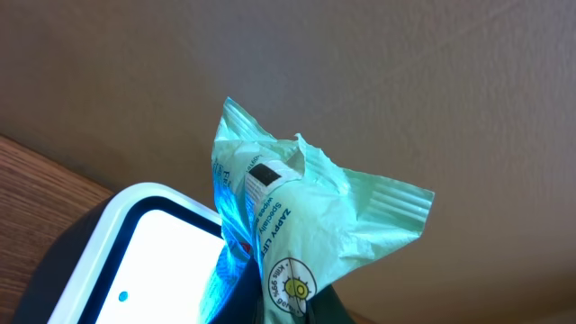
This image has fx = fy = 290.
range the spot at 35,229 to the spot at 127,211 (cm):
9.4
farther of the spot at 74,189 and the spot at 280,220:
spot at 74,189
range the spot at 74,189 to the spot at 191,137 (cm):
8.8
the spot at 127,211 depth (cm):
12.3
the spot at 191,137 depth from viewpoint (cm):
19.9
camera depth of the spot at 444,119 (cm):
20.0
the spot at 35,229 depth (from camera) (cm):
16.9
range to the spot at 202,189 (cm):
23.8
